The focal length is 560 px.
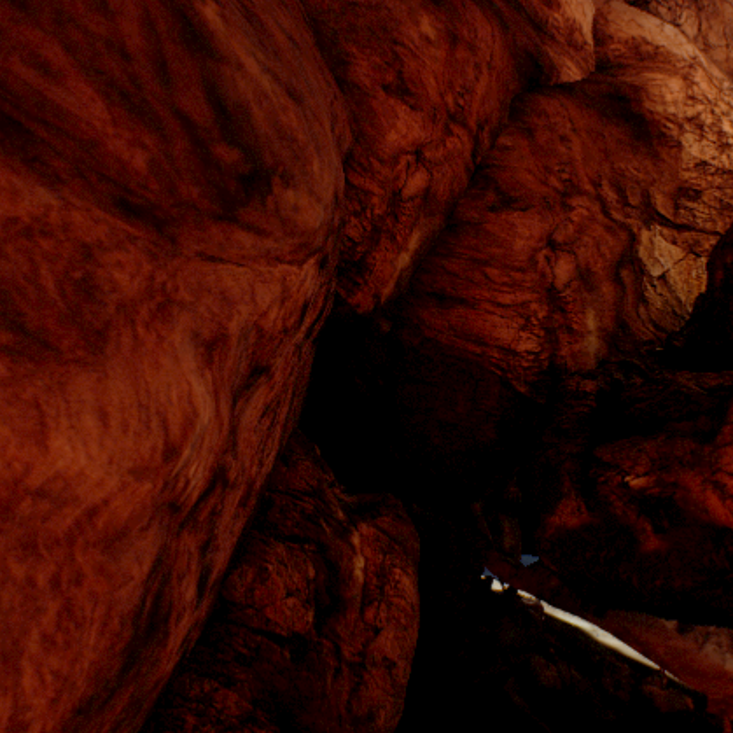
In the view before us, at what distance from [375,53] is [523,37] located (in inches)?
197

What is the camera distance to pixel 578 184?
16156 mm

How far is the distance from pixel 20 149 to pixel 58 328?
2555mm

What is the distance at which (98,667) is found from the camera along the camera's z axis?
768 cm

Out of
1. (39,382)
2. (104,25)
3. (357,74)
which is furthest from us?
(357,74)

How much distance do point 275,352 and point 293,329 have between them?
2.16 ft

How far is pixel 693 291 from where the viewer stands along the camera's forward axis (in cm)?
1801

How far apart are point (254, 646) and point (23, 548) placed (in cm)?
686

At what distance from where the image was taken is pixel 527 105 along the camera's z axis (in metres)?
16.3

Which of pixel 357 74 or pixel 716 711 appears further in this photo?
pixel 357 74

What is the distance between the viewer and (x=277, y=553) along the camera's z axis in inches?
528

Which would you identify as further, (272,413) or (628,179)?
(628,179)

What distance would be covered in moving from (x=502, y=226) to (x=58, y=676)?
14.1m

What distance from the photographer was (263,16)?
38.3 ft

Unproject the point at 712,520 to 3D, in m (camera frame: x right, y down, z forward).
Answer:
(6.39, 2.82, 10.02)

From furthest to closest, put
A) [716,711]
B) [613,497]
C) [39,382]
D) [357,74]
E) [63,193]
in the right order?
1. [357,74]
2. [716,711]
3. [613,497]
4. [63,193]
5. [39,382]

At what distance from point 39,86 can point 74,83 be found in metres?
0.46

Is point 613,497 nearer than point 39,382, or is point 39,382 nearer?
point 39,382

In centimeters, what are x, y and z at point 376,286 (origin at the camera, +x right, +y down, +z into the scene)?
(35, -242, 1662)

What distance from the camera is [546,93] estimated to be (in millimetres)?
16543

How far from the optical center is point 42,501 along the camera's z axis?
23.1 feet

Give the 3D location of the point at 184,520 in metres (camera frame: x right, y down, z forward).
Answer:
(-2.94, 2.50, 9.52)

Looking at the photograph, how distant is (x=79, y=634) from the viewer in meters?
7.33
